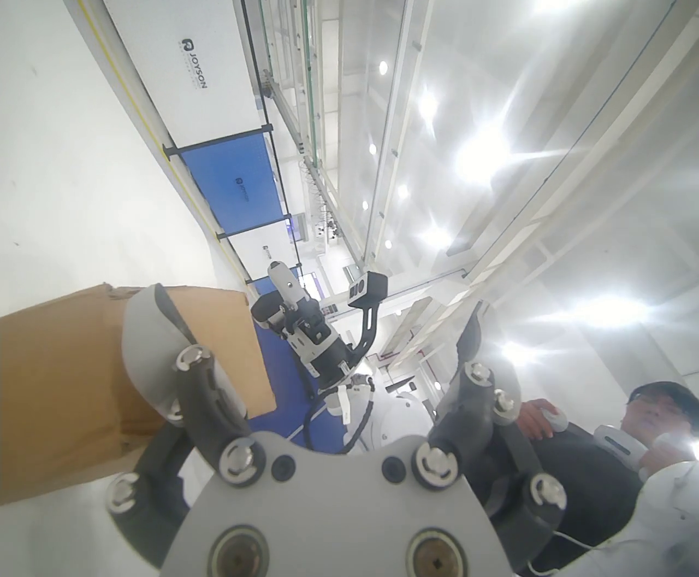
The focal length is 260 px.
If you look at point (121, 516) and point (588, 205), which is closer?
point (121, 516)

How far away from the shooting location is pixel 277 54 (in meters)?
4.837

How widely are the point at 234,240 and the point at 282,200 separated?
0.937 metres

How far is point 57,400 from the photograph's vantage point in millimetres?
103

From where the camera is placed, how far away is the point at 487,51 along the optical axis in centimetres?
335.9

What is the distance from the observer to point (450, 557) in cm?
4.5

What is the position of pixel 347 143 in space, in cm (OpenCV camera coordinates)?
(17.8, -315.5, 567.7)

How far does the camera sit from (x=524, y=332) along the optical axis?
17.576 ft

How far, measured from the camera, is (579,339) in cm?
441.0

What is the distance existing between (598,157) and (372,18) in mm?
4139

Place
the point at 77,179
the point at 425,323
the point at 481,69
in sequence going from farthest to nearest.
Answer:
the point at 425,323, the point at 481,69, the point at 77,179

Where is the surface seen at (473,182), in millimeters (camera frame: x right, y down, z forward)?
(2504, -1975, 4807)

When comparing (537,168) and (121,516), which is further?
(537,168)

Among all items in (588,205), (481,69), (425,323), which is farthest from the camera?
(425,323)

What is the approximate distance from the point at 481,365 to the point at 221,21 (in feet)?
9.790

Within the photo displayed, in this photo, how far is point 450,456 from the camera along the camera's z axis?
61 millimetres

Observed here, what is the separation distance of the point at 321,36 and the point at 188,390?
6155 millimetres

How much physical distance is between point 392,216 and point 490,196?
197.8cm

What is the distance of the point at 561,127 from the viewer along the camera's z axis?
3.913 meters

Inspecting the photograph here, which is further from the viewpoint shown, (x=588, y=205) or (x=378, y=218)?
(x=378, y=218)

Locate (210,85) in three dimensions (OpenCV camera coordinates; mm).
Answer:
(-1172, -1838, 2274)

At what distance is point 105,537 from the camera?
0.142m

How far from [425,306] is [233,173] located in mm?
5740
